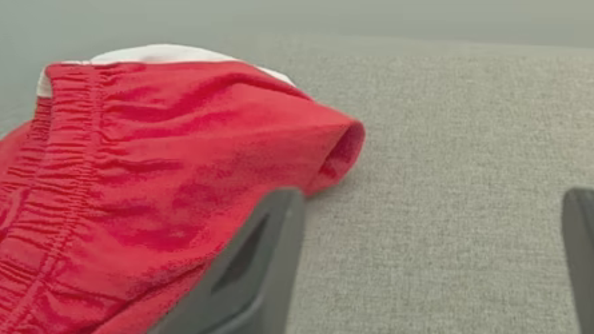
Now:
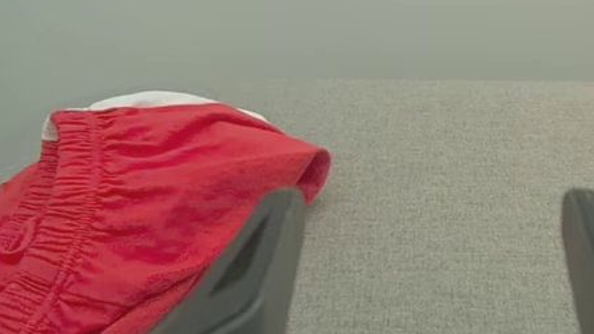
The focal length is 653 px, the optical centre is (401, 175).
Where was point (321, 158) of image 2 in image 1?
[353, 131]
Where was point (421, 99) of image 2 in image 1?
[462, 64]
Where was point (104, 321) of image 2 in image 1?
[98, 317]
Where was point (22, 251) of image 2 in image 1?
[4, 231]
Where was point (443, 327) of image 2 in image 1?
out of view
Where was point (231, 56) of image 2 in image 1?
[253, 7]
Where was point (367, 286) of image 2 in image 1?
[404, 285]
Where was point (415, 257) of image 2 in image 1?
[460, 252]
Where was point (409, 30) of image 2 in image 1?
out of view
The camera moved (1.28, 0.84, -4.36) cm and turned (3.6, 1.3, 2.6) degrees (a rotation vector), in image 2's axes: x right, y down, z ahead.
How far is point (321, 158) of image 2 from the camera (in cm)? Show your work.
Match in image 1: (353, 131)
Lens distortion: small
Corrected for the turn = (353, 131) rotated by (-3.6, -1.3, -2.6) degrees = (337, 175)
Shift in y = 175 - 158 = 17 px
Pixels from centre = 175 - 175 = 0 px
Depth = (focal length * move down - pixels from centre * move ahead) / shift = (653 * 0.84 - 0 * (-4.36)) / 17 = (548.52 - 0) / 17 = 548.52 / 17 = 32.3 cm
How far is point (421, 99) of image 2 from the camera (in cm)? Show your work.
Match in image 1: (462, 64)
Lens distortion: small
Corrected for the turn = (462, 64) rotated by (-3.6, -1.3, -2.6) degrees = (443, 104)
Shift in x = 443 - 421 = 22 px
Pixels from centre = 443 - 401 = 42 px
Depth = (focal length * move right - pixels from centre * move ahead) / shift = (653 * 1.28 - 42 * (-4.36)) / 22 = (835.84 - (-183.12)) / 22 = 1018.96 / 22 = 46.3 cm
